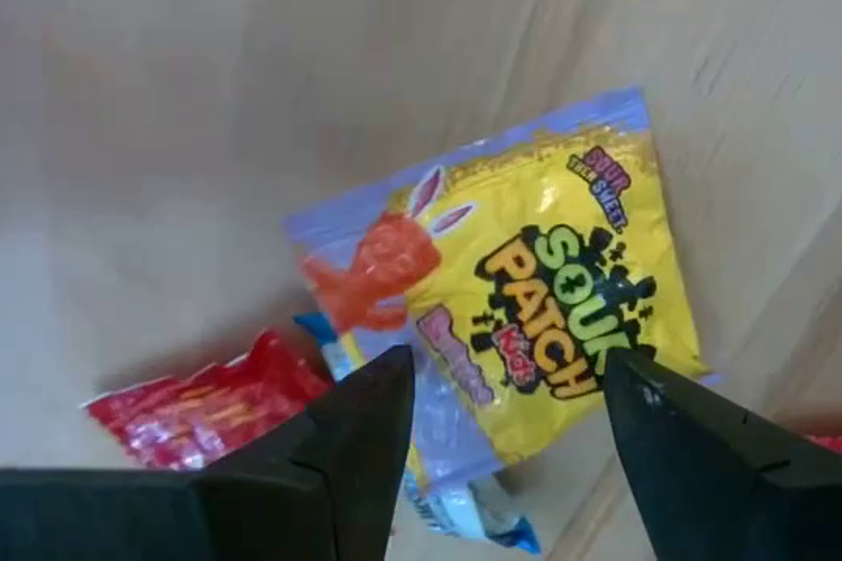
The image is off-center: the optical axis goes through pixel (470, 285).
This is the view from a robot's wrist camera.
Describe the blue-and-white bar's position with the gripper's fingertips as the reference point: three values x, y, z in meters, camera axes x right, y down, z forward.

(-0.014, 0.037, 0.016)

